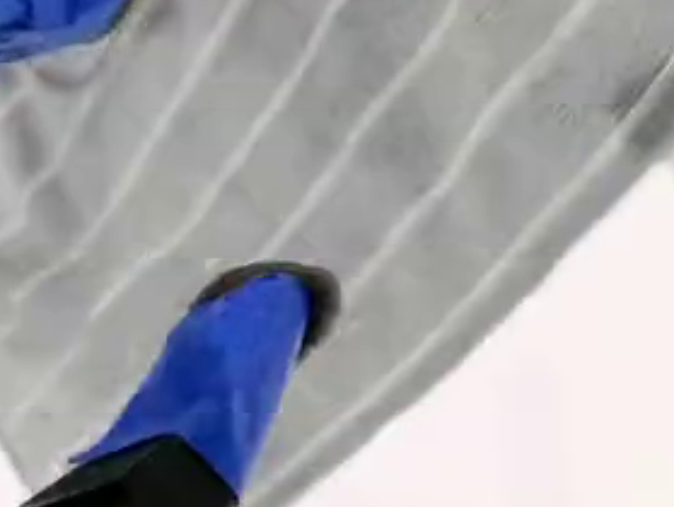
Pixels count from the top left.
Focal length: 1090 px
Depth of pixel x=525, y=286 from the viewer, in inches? 10.3
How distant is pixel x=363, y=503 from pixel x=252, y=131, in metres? 0.108
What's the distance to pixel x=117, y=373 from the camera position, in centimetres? 36.4
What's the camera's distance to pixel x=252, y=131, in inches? 12.0
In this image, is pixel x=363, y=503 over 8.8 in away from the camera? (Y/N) Y
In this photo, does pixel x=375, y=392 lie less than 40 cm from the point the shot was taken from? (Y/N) Y
